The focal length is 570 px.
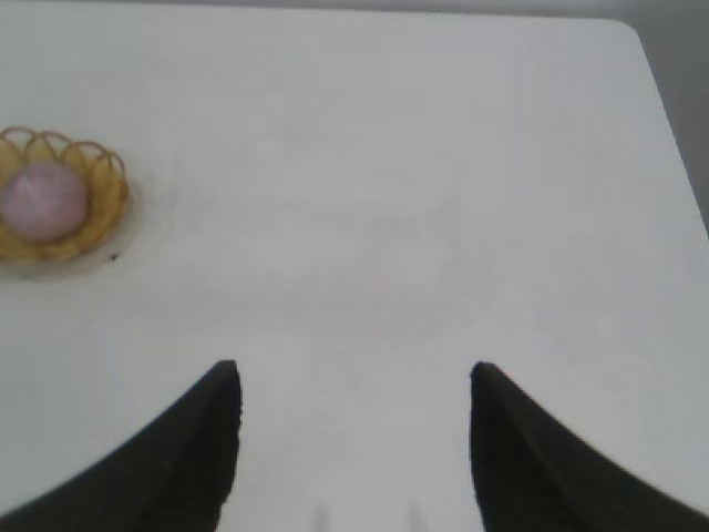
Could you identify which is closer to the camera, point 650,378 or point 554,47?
point 650,378

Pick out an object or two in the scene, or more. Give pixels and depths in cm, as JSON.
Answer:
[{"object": "basket", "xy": [106, 205], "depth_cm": 46.6}, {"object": "peach", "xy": [43, 202], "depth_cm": 43.6}]

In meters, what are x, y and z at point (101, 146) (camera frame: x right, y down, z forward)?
(-0.214, -0.090, 0.478)

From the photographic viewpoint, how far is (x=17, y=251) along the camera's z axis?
0.448 meters

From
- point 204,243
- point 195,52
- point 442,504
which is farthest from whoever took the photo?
point 195,52

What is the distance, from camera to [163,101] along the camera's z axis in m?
0.560

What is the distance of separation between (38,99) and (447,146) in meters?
0.401

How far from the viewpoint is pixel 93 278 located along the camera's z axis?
0.456 meters

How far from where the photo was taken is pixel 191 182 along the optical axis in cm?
50.8

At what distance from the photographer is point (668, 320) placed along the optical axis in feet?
1.425

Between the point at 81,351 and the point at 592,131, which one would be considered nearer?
the point at 81,351

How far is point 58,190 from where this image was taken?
1.455ft

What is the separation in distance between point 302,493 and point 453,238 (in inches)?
9.00

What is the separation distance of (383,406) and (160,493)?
1.114ft

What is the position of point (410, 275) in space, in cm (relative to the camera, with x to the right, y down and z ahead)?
(4.2, 1.6, 45.6)

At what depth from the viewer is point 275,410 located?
400 mm

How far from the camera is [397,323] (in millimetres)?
435

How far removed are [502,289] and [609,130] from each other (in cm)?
20.9
